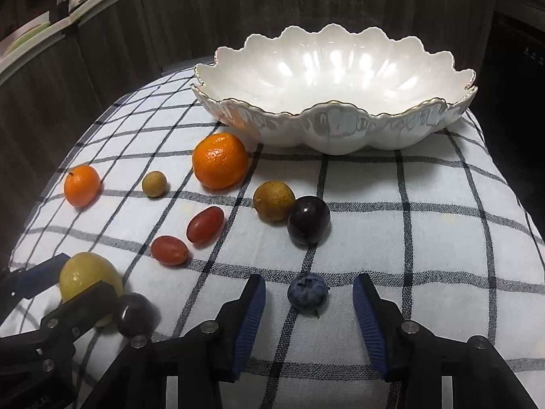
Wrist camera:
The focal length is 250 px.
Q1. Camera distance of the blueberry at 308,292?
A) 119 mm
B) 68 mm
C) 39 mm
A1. A

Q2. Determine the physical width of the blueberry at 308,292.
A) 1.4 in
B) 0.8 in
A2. B

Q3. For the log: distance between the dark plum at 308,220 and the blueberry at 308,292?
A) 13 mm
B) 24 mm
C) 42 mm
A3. C

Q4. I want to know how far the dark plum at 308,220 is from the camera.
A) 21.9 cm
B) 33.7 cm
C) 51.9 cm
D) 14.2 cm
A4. D

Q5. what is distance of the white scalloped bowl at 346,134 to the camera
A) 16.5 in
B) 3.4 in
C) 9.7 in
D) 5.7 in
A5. D

